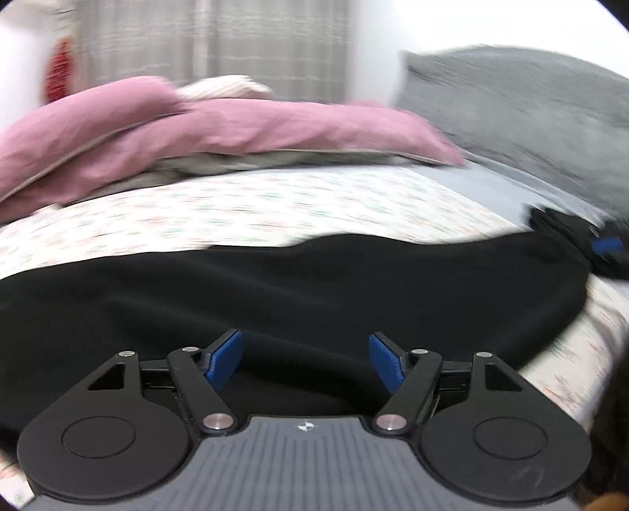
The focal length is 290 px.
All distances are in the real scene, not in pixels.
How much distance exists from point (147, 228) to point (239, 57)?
196.8 centimetres

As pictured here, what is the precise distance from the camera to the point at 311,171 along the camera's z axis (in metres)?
0.710

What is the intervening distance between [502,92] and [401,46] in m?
1.025

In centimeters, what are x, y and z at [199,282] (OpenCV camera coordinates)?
(-9.7, 1.3, 25.1)

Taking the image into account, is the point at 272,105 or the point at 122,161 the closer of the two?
the point at 122,161

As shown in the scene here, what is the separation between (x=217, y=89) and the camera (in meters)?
0.892

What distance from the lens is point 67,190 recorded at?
512 millimetres

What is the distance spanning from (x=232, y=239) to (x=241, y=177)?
325 mm

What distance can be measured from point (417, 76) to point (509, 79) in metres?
0.605

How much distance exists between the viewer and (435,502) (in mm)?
34

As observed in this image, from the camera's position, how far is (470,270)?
0.311 metres

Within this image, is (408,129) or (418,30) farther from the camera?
(418,30)

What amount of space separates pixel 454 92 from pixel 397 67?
797mm

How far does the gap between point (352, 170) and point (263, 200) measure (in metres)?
0.348

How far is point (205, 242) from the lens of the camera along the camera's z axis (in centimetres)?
36.4

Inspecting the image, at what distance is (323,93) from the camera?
2.042 m

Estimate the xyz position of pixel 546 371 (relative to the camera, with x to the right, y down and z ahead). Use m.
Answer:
(0.222, 0.096, 0.188)

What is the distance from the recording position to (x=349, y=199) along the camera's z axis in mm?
529

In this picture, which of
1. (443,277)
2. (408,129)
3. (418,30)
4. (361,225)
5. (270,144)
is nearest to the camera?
(443,277)

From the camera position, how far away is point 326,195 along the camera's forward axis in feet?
1.782

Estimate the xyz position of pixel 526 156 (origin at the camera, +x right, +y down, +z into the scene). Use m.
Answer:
(0.883, -0.449, 0.860)

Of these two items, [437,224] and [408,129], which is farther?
[408,129]

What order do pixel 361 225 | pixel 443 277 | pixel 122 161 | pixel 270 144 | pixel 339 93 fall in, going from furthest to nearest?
1. pixel 339 93
2. pixel 270 144
3. pixel 122 161
4. pixel 361 225
5. pixel 443 277
